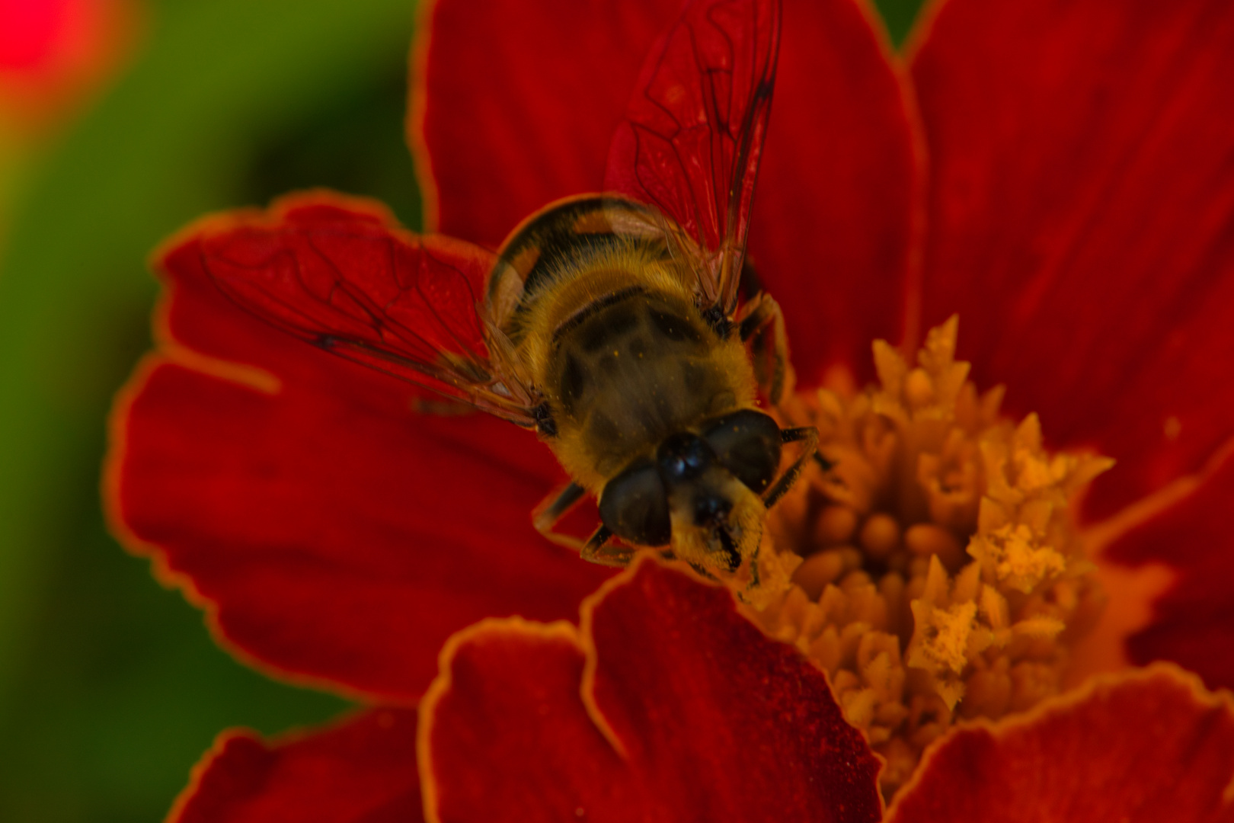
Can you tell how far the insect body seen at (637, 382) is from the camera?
6.0 cm.
